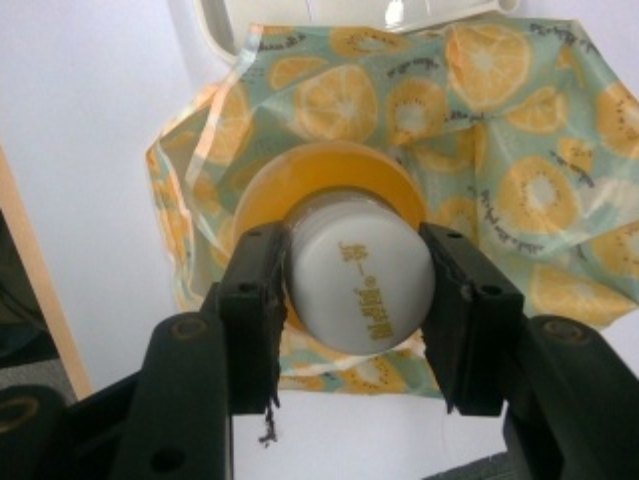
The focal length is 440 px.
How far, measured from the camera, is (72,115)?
27.4 cm

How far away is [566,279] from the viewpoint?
0.239m

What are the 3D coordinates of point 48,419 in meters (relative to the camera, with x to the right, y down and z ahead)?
(-0.034, 0.023, 0.054)

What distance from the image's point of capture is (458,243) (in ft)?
0.316

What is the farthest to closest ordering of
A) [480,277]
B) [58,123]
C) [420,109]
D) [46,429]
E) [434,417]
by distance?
1. [434,417]
2. [58,123]
3. [420,109]
4. [480,277]
5. [46,429]

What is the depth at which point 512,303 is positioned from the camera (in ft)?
0.248

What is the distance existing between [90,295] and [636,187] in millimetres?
341

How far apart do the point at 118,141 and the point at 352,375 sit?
0.695ft

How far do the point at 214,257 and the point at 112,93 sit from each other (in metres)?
0.126

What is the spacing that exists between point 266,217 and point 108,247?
20.5 centimetres

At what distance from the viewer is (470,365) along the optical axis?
0.080m

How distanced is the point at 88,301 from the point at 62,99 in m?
0.134

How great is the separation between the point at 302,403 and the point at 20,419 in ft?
0.952

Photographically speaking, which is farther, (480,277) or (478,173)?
(478,173)

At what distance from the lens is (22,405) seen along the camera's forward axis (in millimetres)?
56

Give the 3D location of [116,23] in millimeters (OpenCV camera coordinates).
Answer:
(-129, -138, 270)

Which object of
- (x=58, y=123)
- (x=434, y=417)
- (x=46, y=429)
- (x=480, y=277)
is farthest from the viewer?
(x=434, y=417)

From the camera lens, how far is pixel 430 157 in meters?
0.294

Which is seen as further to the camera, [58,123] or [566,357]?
[58,123]

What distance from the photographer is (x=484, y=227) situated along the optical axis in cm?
27.2

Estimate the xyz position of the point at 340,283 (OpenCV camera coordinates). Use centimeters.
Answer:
(0.4, 0.9, 8.9)

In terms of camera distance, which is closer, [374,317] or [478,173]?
[374,317]

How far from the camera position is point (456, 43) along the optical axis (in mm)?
246
